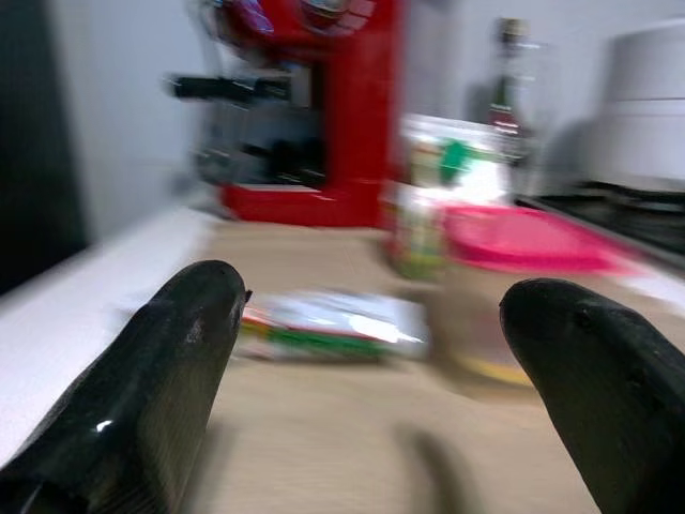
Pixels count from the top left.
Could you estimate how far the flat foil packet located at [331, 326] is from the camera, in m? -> Roughly 0.196 m.
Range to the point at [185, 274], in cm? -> Close to 8.7 cm.
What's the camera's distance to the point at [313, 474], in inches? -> Somewhere near 5.6 in.
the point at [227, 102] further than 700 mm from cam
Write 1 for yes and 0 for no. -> 0
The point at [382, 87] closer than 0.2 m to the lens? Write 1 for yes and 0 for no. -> 0
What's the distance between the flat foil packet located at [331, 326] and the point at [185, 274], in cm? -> It comes to 11.6 cm.
